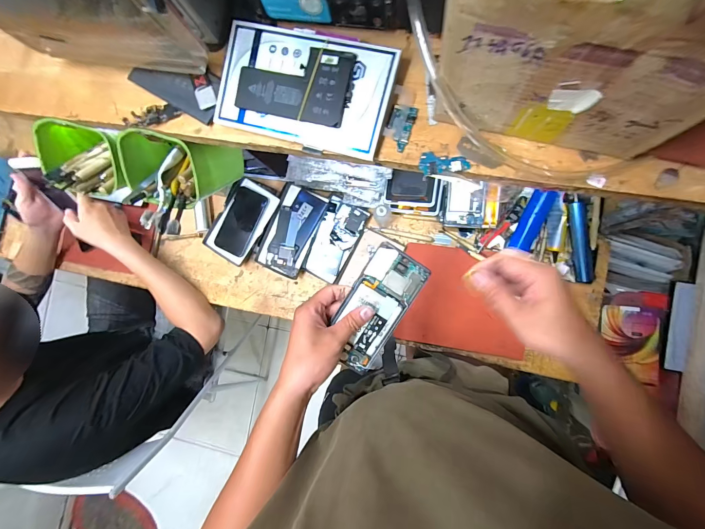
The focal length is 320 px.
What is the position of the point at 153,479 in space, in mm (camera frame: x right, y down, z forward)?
(-1025, 1105, 1652)

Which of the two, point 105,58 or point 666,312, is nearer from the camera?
point 105,58

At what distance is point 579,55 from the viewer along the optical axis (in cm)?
17.9

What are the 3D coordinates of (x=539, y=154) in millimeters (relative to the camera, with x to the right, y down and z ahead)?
(163, -96, 279)

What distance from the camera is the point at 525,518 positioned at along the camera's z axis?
215 millimetres

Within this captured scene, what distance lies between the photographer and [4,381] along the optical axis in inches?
21.50

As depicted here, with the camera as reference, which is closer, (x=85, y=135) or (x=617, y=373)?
(x=617, y=373)

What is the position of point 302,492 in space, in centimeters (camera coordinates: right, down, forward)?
(-4.9, 22.4, 31.4)

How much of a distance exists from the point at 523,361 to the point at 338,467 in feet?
1.57

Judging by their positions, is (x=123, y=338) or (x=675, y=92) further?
(x=123, y=338)

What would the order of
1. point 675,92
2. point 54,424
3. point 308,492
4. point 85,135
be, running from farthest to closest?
1. point 54,424
2. point 85,135
3. point 308,492
4. point 675,92

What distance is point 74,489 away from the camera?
26.55 inches

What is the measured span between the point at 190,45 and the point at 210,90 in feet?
0.15

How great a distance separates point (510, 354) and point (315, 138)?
564mm

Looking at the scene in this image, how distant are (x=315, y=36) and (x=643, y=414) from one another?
0.46 metres

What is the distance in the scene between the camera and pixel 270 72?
301mm

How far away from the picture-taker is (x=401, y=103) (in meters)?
0.30

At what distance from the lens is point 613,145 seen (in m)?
0.25

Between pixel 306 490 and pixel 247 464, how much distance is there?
0.07 meters

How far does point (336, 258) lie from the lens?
2.273 feet

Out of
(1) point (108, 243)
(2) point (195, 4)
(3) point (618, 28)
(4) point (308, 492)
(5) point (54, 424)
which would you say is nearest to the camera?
(3) point (618, 28)

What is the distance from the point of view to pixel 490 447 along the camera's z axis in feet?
0.91

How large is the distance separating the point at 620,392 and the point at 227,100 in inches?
17.83
